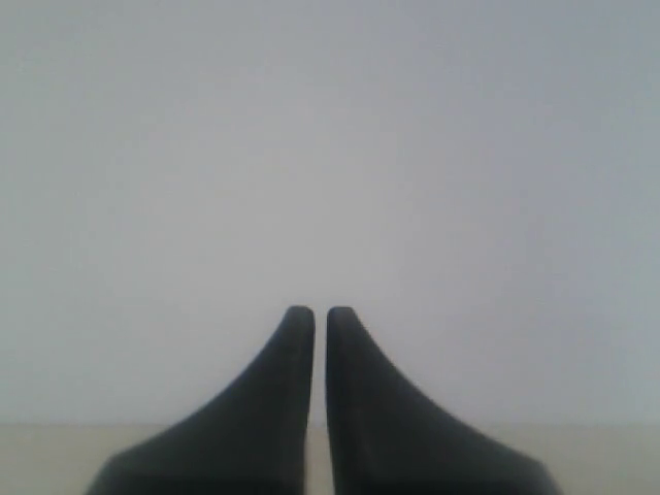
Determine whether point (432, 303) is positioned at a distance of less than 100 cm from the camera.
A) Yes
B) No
A
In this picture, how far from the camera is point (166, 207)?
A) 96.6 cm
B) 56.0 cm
B
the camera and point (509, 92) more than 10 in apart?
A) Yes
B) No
A
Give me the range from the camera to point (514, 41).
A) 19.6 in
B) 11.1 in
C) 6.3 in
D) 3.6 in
A
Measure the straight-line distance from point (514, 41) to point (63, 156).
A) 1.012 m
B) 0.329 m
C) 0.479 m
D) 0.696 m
C
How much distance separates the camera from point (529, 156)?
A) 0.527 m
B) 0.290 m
A
